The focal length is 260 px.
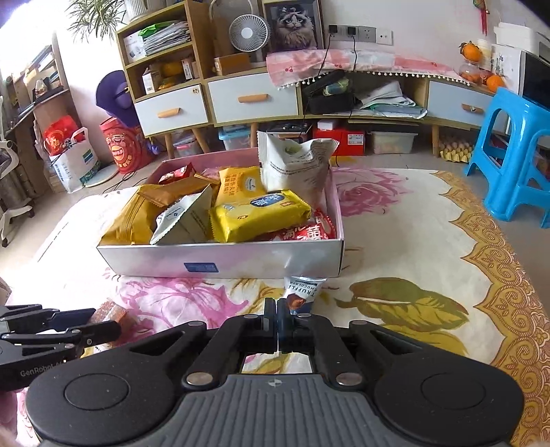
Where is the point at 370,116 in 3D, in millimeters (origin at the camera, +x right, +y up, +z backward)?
(384, 517, -906)

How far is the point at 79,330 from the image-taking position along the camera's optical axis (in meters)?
0.143

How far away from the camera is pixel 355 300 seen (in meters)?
0.208

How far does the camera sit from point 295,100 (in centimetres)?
92.9

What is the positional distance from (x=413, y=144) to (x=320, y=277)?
122.8 centimetres

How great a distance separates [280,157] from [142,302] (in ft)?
0.662

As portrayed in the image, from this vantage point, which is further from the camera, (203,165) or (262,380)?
(203,165)

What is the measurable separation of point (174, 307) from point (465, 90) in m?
1.253

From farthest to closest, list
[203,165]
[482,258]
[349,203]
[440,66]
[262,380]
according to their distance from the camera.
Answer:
[440,66], [203,165], [349,203], [482,258], [262,380]

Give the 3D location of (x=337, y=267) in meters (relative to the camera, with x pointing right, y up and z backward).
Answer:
(0.052, -0.021, -0.217)

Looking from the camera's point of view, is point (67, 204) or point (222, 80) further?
point (67, 204)

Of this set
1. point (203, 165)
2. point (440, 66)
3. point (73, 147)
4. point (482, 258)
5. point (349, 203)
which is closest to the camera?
point (482, 258)

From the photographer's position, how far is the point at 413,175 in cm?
33.7

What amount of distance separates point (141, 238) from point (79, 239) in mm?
216

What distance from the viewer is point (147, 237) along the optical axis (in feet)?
0.777

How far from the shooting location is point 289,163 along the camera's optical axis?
24.0 centimetres

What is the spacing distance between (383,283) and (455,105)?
1.086 meters

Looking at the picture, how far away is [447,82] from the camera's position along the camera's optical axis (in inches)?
28.41

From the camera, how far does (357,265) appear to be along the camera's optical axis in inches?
9.20

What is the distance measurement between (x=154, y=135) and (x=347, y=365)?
134.0 cm

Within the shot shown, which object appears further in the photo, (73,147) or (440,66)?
(73,147)

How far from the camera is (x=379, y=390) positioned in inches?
1.94

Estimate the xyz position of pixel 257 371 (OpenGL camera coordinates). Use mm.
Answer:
(-14, -95, -172)
